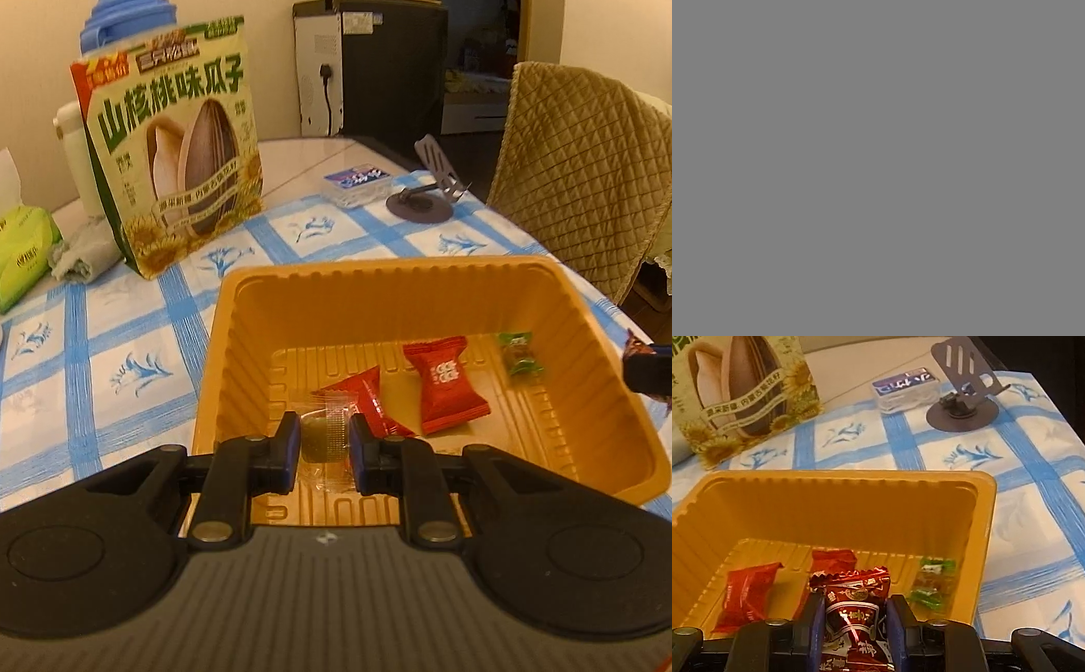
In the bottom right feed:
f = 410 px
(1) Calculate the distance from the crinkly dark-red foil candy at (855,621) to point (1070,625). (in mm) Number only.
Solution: 184
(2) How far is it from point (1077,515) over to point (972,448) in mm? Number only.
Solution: 142
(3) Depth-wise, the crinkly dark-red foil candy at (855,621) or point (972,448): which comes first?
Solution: crinkly dark-red foil candy at (855,621)
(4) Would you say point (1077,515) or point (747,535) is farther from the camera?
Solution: point (747,535)
